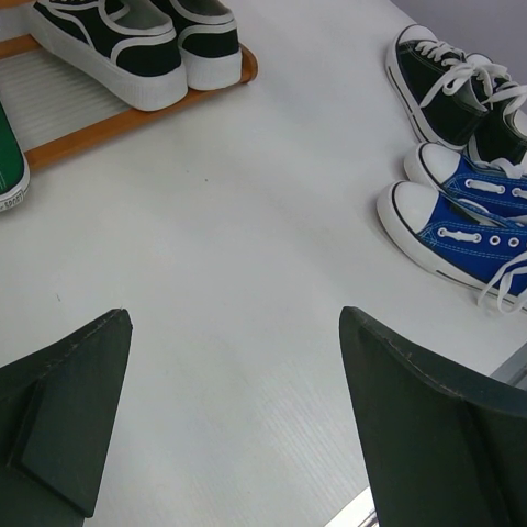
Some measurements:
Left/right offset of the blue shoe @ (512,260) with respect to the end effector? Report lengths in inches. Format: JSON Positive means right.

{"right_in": 11.1}

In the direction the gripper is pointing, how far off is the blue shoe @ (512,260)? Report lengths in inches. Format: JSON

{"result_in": 7.9}

